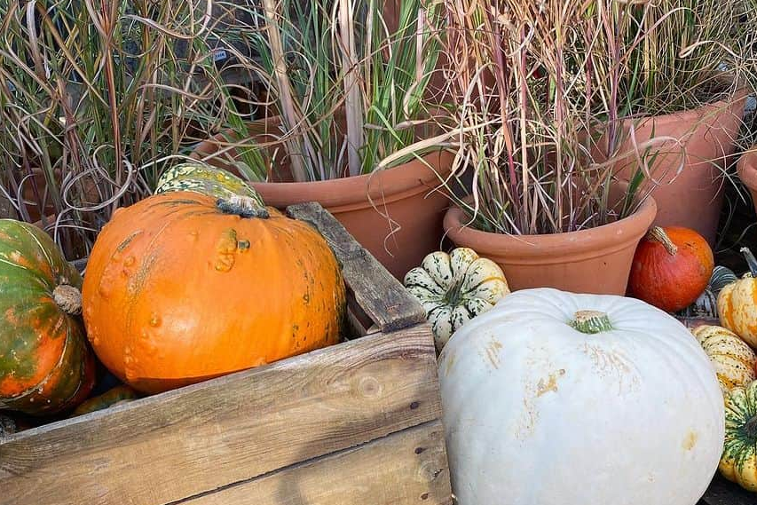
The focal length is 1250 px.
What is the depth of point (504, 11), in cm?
155.6
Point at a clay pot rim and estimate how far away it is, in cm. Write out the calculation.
Position in the image: (548, 240)
Opposite edges: (453, 242), (650, 225)
Size in the image = √((650 − 453)² + (242 − 225)²) = 198 px
Actual size ≈ 25.9 cm
Depth = focal length × actual size / size in the image = 1250 × 25.9 / 198 = 163.5 cm
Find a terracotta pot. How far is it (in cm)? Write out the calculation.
Position in the image: (358, 198)
Opposite edges: (195, 148), (439, 224)
Size in the image = √((439 − 195)² + (224 − 148)²) = 256 px
Actual size ≈ 35.4 cm
Depth = focal length × actual size / size in the image = 1250 × 35.4 / 256 = 172.9 cm
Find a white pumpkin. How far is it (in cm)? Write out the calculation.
Position in the image: (578, 426)
Opposite edges: (451, 471), (714, 378)
Size in the image = √((714 − 451)² + (471 − 378)²) = 279 px
Actual size ≈ 30.3 cm
Depth = focal length × actual size / size in the image = 1250 × 30.3 / 279 = 135.8 cm
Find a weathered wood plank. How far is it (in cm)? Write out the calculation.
Position in the image: (364, 275)
Opposite edges: (302, 203), (410, 327)
Size in the image = √((410 − 302)² + (327 − 203)²) = 164 px
Actual size ≈ 16.9 cm
Depth = focal length × actual size / size in the image = 1250 × 16.9 / 164 = 128.8 cm
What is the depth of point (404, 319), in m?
1.211
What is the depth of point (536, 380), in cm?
134.0
